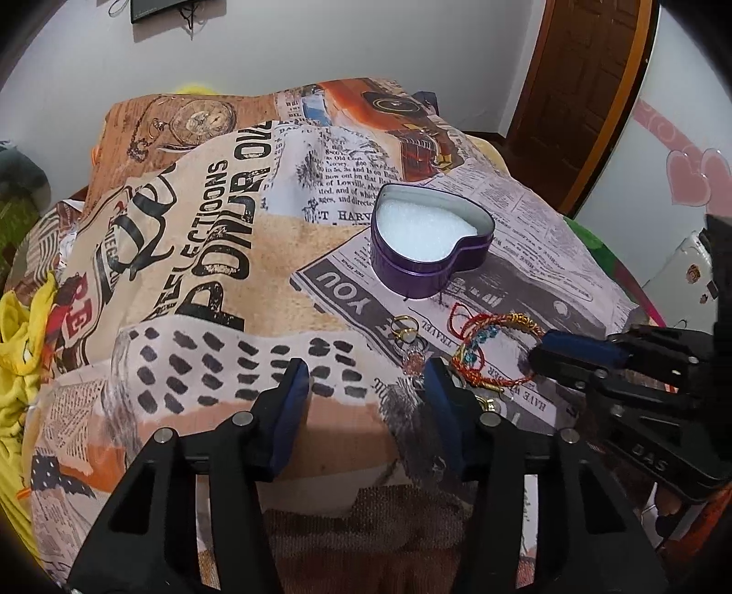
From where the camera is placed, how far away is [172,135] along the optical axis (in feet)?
1.082

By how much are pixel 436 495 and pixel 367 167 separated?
286 mm

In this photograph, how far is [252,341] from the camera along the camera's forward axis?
0.145 metres

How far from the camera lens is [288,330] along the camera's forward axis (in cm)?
15.8

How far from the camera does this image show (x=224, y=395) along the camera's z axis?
0.115 metres

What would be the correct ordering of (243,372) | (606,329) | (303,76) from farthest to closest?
(303,76), (606,329), (243,372)

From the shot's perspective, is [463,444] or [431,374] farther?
[431,374]

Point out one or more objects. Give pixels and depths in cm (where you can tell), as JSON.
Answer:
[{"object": "wooden door", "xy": [590, 87]}, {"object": "printed blanket", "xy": [192, 256]}, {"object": "open purple heart-shaped tin", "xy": [430, 247], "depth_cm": 19.4}]

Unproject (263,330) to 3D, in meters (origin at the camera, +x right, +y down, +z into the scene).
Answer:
(-0.060, 0.020, 0.153)

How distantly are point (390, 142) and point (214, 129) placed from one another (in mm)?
319

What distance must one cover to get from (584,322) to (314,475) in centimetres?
21.6

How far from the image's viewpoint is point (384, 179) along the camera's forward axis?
280mm

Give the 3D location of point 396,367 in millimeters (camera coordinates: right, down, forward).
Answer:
(17, 41, 157)

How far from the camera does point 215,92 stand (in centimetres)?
87.1

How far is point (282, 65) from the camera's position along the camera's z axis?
91.2 cm

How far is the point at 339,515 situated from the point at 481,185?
12.82 inches

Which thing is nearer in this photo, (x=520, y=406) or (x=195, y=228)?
(x=520, y=406)

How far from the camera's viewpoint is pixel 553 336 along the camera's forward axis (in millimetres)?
144
